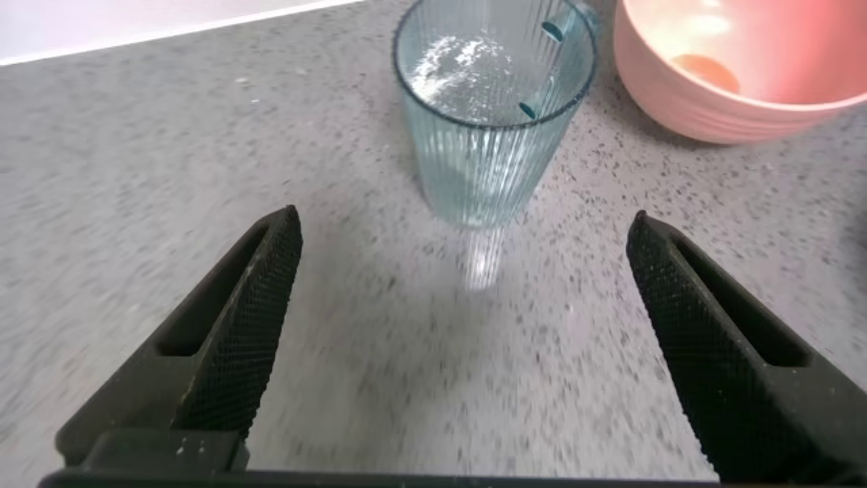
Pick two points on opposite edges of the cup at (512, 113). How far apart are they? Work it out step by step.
Physical span ≈ 6.8 cm
Opposite edges: (405, 113), (573, 113)
Span in pixels = 573 - 405 = 168 px
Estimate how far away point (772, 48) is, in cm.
26.9
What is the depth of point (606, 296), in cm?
24.8
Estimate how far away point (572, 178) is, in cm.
27.8
